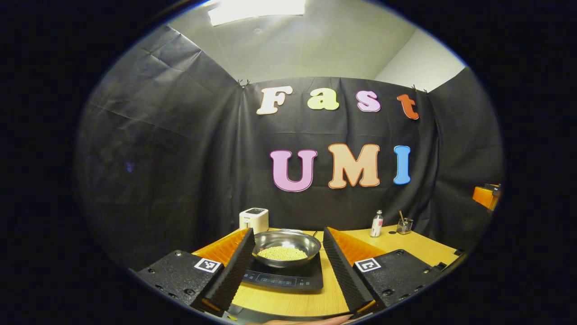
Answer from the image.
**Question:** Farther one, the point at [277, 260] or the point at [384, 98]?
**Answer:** point at [384, 98]

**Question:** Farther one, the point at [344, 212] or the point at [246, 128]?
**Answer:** point at [246, 128]

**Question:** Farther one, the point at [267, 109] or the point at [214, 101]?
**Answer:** point at [267, 109]

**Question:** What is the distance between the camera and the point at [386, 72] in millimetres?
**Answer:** 913

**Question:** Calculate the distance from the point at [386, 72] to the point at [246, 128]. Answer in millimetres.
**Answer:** 1545

